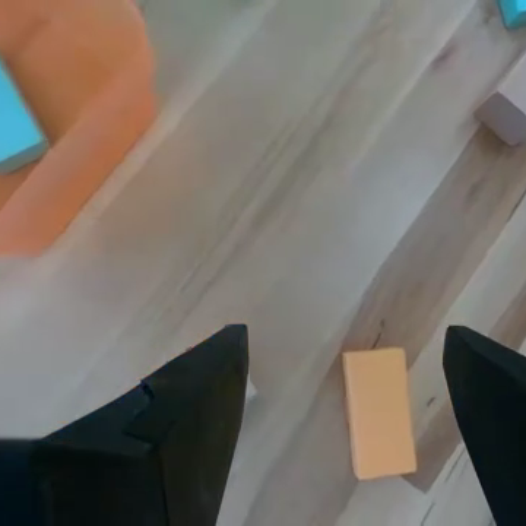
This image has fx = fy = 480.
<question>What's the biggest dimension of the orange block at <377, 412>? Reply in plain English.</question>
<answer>0.061 m, roughly.</answer>
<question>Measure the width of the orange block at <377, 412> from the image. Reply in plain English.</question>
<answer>About 0.032 m across.</answer>
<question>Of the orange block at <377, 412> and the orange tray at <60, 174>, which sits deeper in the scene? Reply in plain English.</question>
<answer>The orange block is more distant.</answer>
